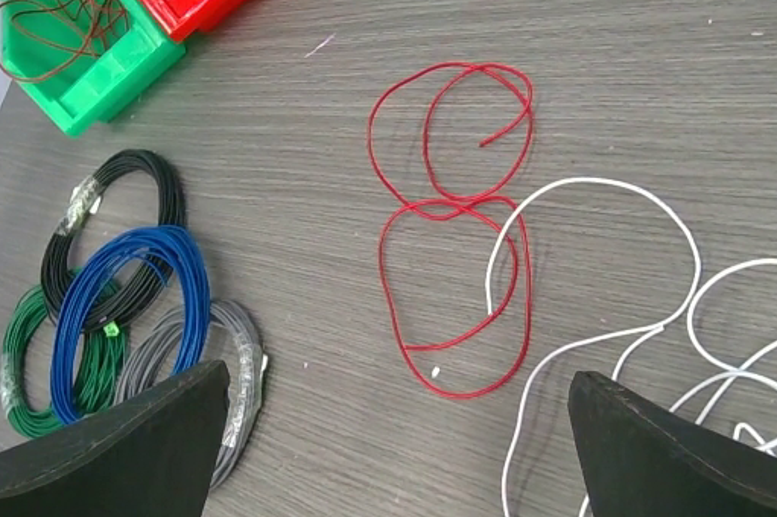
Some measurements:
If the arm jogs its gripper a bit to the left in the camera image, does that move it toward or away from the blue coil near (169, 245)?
toward
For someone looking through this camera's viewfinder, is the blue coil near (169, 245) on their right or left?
left
